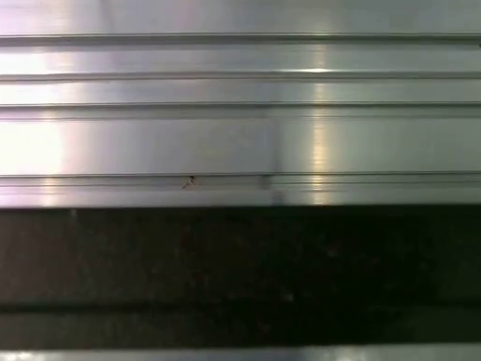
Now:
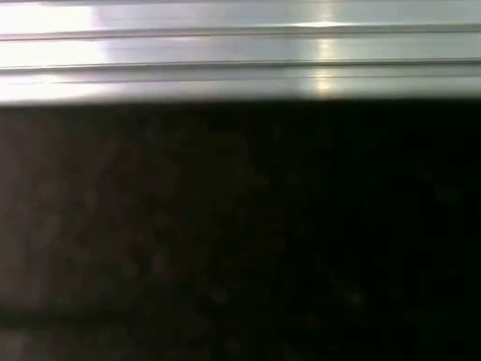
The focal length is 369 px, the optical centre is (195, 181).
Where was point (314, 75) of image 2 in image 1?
[310, 115]
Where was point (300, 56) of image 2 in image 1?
[296, 98]
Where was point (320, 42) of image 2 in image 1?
[316, 86]
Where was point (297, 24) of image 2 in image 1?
[292, 69]
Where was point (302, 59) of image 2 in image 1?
[299, 100]
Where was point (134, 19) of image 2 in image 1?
[133, 62]
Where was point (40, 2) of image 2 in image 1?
[40, 45]
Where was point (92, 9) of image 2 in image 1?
[91, 53]
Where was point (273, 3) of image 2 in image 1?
[268, 48]
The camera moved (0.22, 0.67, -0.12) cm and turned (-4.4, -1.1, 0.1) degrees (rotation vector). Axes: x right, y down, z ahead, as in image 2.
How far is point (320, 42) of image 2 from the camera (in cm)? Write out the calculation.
Match in image 1: (316, 86)
Lens distortion: small
With the camera's turn undone = (316, 86) rotated by (4.4, 1.1, -0.1) degrees = (327, 54)
Parallax in y = 54 − 42 = 12 px
Pixels from centre = 54 − 181 = -127 px
Depth = (focal length × move down − pixels from centre × move ahead) / parallax = (369 × 0.67 − (-127) × (-0.12)) / 12 = (247.23 − 15.24) / 12 = 231.99 / 12 = 19.3 cm
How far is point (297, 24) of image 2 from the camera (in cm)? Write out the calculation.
Match in image 1: (292, 69)
Lens distortion: small
With the camera's turn undone = (292, 69) rotated by (4.4, 1.1, -0.1) degrees = (302, 36)
Parallax in y = 36 − 24 = 12 px
Pixels from centre = 36 − 181 = -145 px
Depth = (focal length × move down − pixels from centre × move ahead) / parallax = (369 × 0.67 − (-145) × (-0.12)) / 12 = (247.23 − 17.4) / 12 = 229.83 / 12 = 19.2 cm
